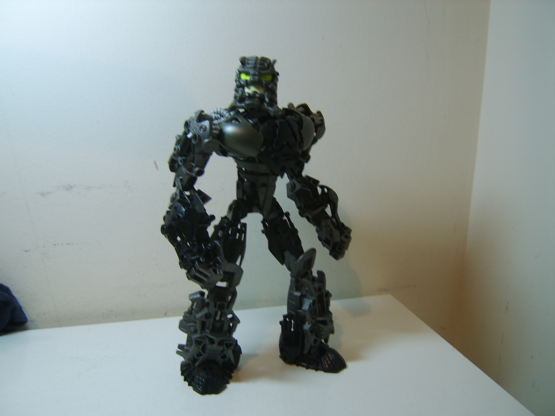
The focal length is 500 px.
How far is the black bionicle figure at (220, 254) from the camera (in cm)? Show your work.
Edges: (249, 57), (288, 363)
Real span ~ 26.3 cm
Apparent span = sqrt((288 - 249)**2 + (363 - 57)**2) = 308 px
Depth = focal length * real span / apparent span = 500 * 26.3 / 308 = 42.7 cm
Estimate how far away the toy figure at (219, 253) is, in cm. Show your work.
Edges: (250, 55), (293, 364)
Real span ~ 26.5 cm
Apparent span = sqrt((293 - 250)**2 + (364 - 55)**2) = 312 px
Depth = focal length * real span / apparent span = 500 * 26.5 / 312 = 42.5 cm
